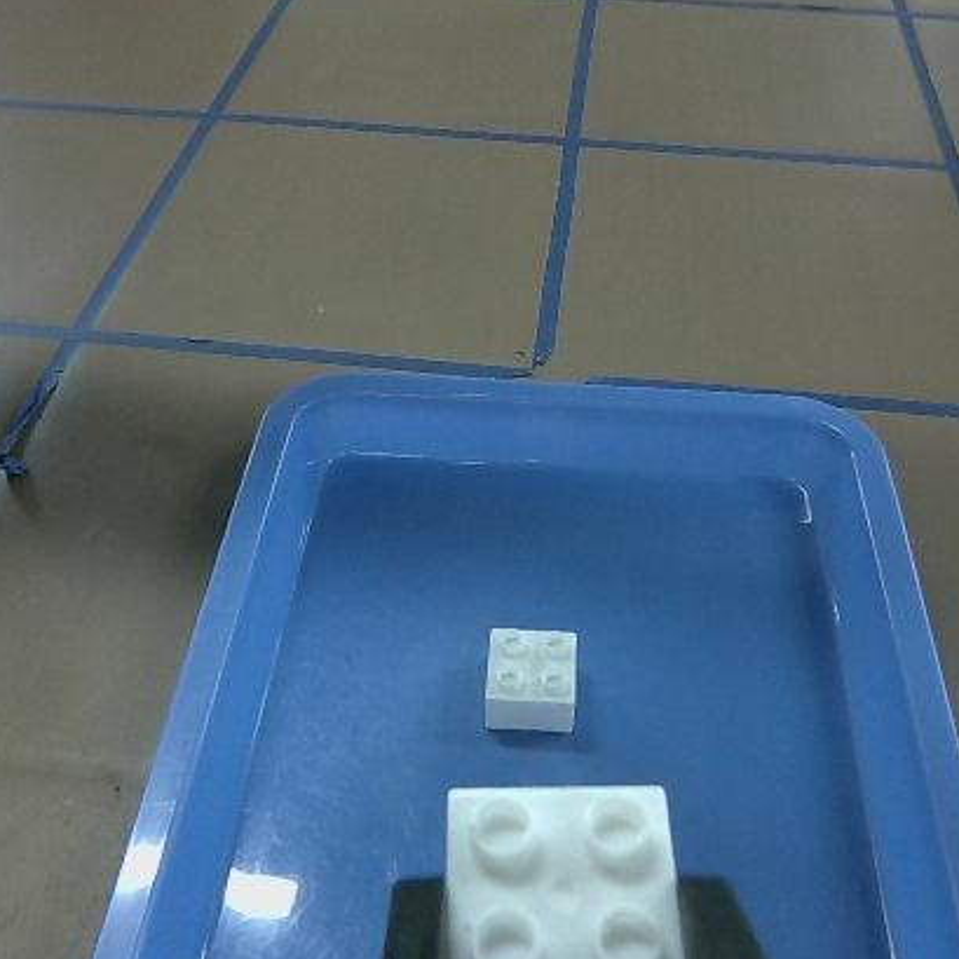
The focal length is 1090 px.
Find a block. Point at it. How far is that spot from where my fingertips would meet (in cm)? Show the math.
Where the fingertips would meet: at (561, 946), depth: about 16.0 cm
Block: at (561, 906), depth: about 14.6 cm
Forward = object depth - fingertip depth = 14.6 - 16.0 = -1.4 cm
Right of the fingertips: about -0.1 cm
Down from the fingertips: about -1.0 cm
Straight-line distance = sqrt(forward^2 + right^2 + down^2) = sqrt((-1.4)^2 + (-0.1)^2 + (-1.0)^2) = 1.7 cm
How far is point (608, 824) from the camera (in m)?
0.153
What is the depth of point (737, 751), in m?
0.393
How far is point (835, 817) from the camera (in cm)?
37.5
